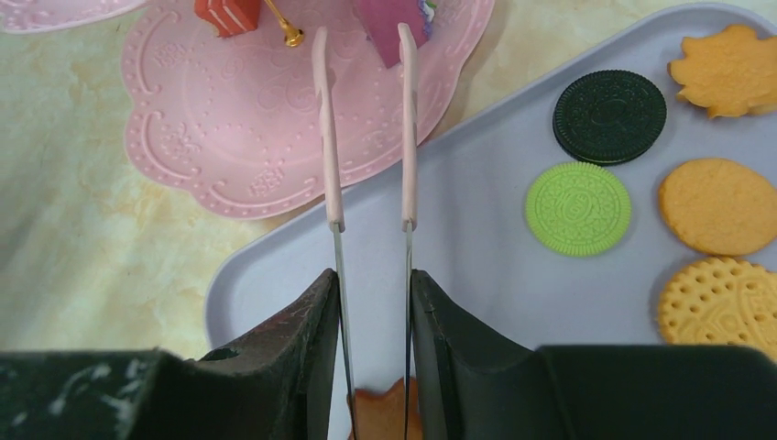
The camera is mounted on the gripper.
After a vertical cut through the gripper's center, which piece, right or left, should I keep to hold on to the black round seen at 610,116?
right
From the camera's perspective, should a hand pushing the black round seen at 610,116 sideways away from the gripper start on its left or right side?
left
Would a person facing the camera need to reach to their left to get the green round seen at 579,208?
yes
